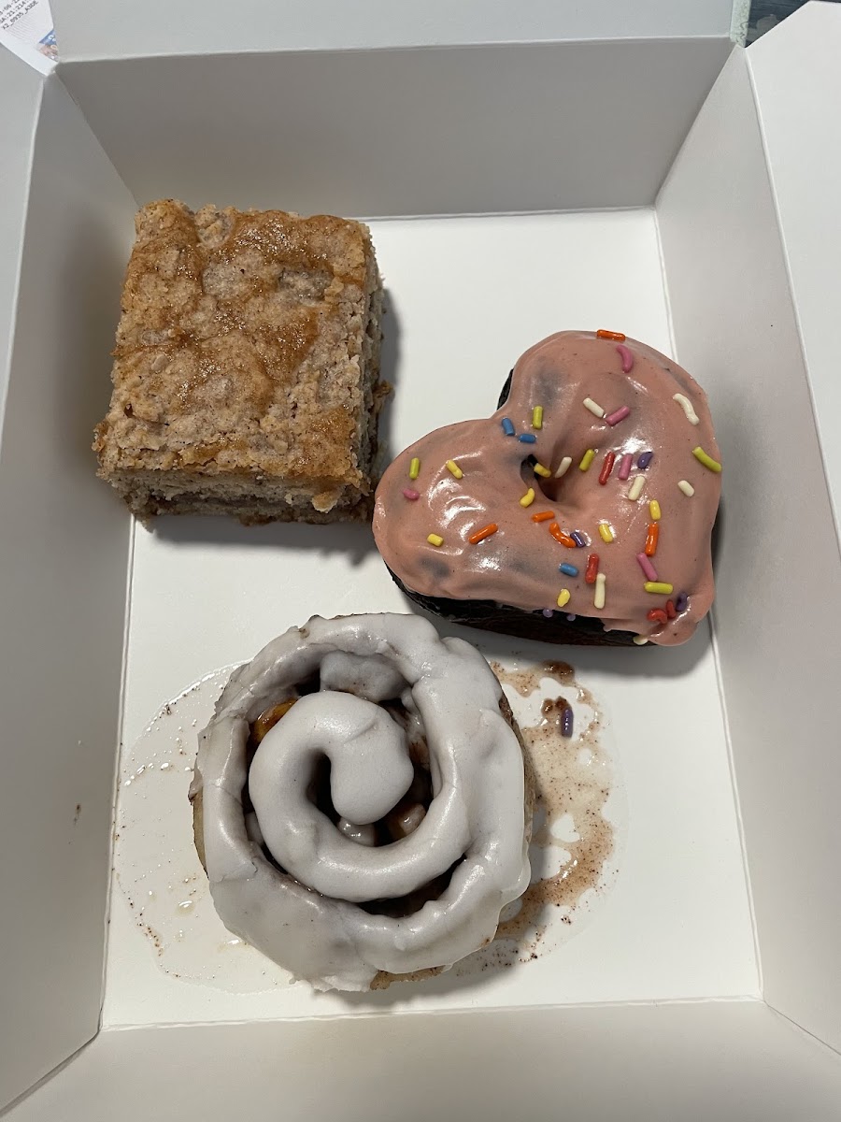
> How broad is the heart-shaped donut near (565, 499), in mm? Return JSON.
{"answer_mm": 95}
> Tell me the width of the coffee cake square near (246, 366) in the real world. [mm] Return JSON.
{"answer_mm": 75}
> What depth would a depth sensor at the camera report for the heart-shaped donut near (565, 499), in mm? Return JSON.
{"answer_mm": 311}
> Compute the depth of the coffee cake square near (246, 366) in camera coordinates. [mm] Return JSON.
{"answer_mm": 307}
